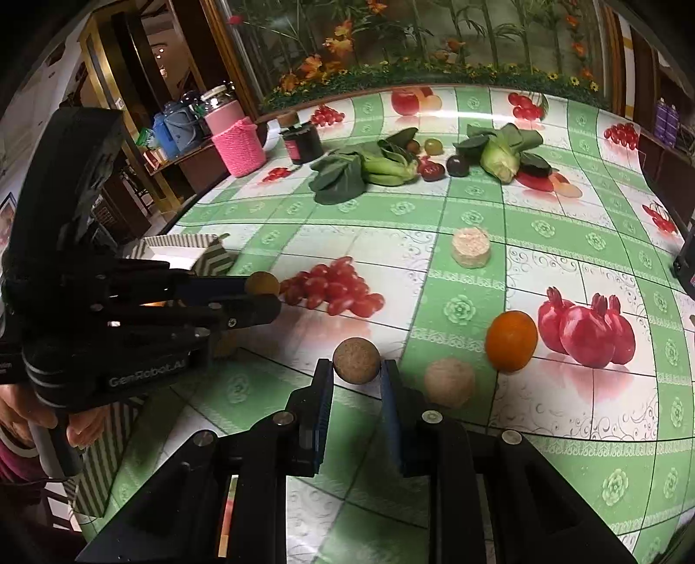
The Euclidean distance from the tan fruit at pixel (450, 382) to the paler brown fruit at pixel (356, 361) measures 1.8 in.
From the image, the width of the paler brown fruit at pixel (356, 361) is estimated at 0.9 in.
